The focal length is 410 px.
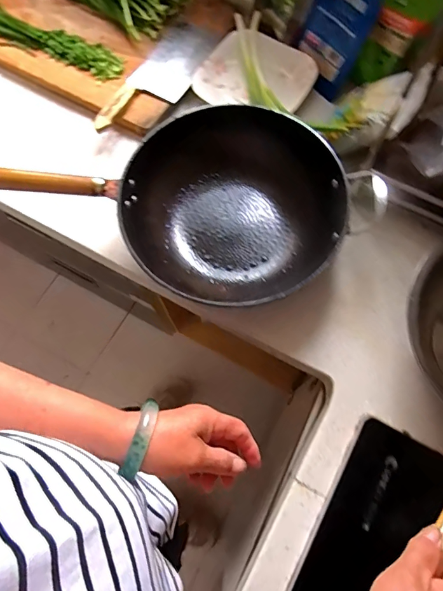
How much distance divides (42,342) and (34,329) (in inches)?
2.19

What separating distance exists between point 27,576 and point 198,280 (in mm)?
465

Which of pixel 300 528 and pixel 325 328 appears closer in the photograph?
pixel 300 528

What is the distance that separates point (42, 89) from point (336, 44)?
547 mm

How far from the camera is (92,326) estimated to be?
143.5 centimetres

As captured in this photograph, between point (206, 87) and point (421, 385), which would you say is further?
point (206, 87)

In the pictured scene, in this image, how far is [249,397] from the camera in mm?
1323

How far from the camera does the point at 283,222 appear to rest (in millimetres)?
660

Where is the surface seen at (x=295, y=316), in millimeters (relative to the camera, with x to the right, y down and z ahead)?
(115, 33, 630)

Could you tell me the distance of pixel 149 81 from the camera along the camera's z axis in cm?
73.8

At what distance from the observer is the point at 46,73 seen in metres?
0.774

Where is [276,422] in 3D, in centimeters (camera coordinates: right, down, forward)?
(17.0, 39.3, 126.0)

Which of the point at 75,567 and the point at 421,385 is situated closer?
the point at 75,567

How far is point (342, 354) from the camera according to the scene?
0.593m

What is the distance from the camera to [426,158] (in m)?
0.531

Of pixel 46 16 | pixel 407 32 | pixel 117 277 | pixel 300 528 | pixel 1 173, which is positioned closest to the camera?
pixel 300 528

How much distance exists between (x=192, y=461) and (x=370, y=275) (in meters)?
0.421

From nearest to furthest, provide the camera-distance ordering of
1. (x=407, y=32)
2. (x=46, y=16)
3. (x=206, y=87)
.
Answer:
(x=407, y=32) → (x=206, y=87) → (x=46, y=16)

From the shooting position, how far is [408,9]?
65.9 centimetres

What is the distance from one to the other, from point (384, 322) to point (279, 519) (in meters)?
0.304

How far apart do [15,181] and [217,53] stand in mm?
440

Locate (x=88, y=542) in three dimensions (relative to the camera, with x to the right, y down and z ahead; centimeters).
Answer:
(-7.3, 13.6, 22.8)

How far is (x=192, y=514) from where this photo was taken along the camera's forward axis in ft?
4.116
